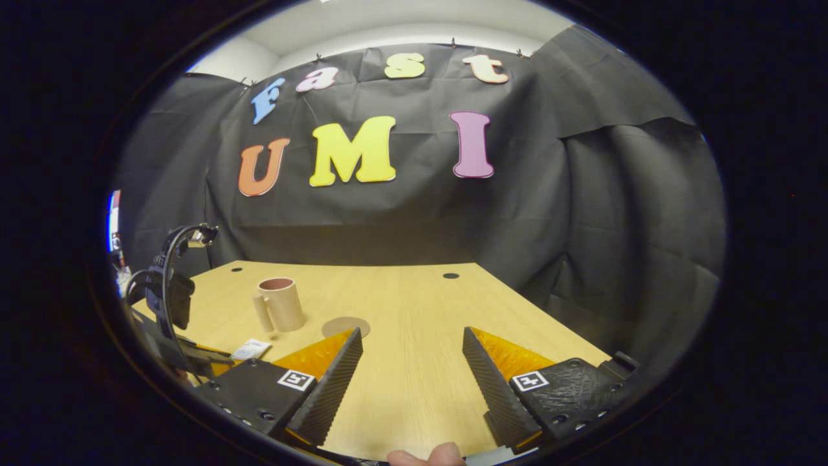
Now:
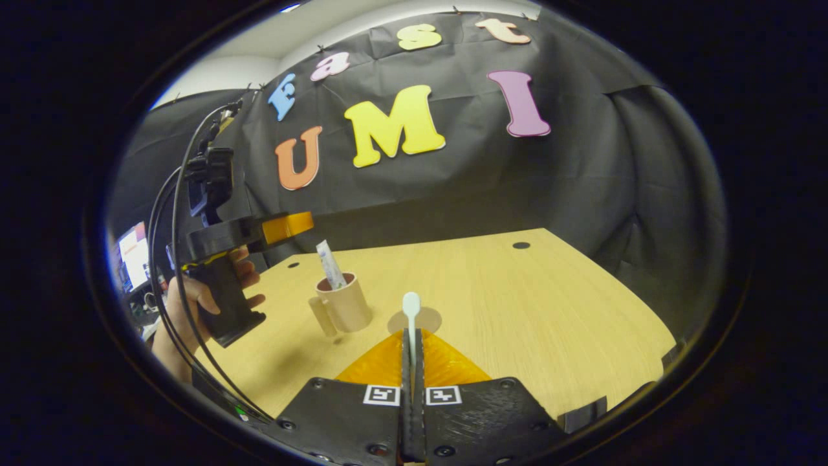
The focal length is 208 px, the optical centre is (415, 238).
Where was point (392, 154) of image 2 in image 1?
[346, 179]
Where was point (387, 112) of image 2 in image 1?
[350, 138]
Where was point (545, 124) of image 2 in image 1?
[490, 167]
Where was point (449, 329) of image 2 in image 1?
[375, 337]
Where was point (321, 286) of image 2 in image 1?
[263, 285]
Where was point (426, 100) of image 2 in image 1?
[388, 132]
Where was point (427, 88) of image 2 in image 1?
[392, 120]
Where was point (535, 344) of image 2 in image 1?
[453, 353]
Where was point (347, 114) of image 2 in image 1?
[315, 132]
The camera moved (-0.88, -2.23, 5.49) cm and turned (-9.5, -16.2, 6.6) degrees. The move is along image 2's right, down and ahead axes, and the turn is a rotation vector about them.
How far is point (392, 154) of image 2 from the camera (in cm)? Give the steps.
Same point in image 1: (346, 179)
Lens distortion: too large to triangulate
Depth ≈ 69.1 cm
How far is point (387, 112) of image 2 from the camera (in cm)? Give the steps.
Same point in image 1: (350, 138)
Lens distortion: too large to triangulate
Depth ≈ 65.5 cm
